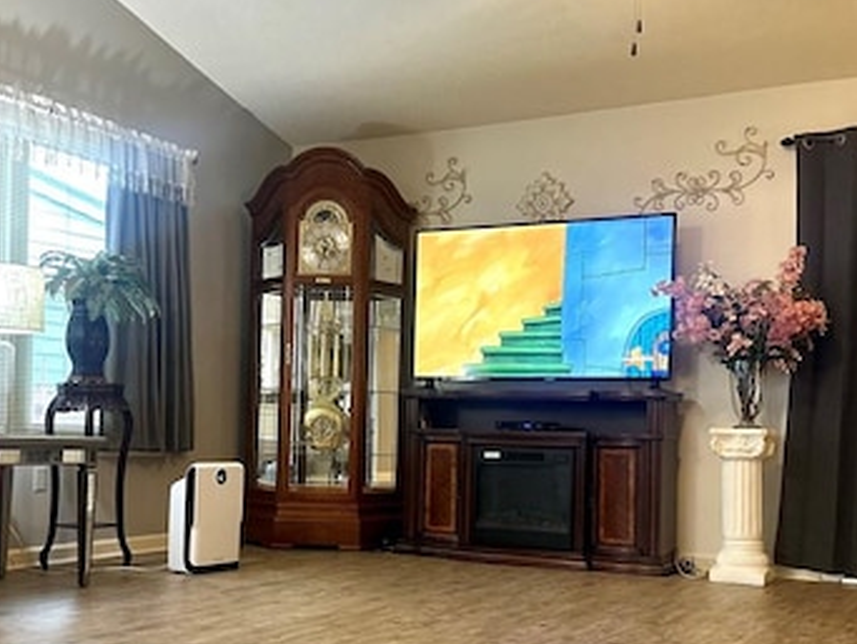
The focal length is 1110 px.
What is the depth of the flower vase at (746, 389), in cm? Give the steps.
Opposite edges: (746, 359), (746, 427)
True size ~ 31.3 cm
Size in pixels = 427 - 359 = 68 px
Depth = focal length * true size / size in pixels = 1110 * 31.3 / 68 = 510.9 cm
